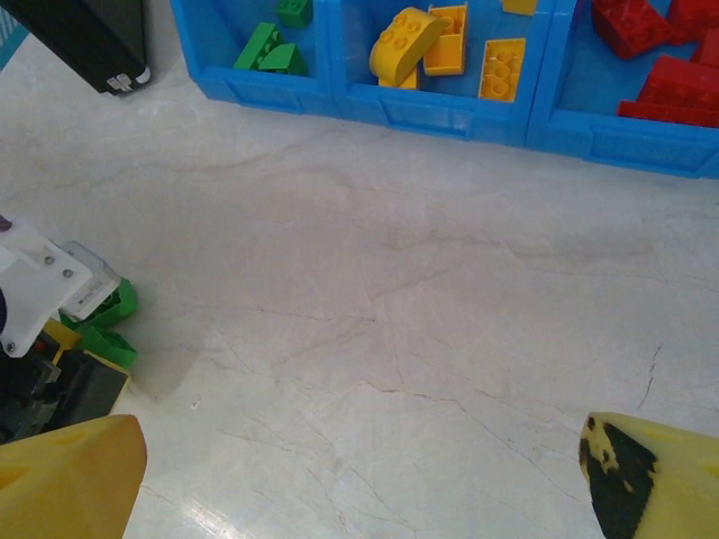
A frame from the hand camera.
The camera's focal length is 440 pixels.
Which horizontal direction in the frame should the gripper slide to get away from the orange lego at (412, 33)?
left

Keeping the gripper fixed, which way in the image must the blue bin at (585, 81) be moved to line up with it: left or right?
left

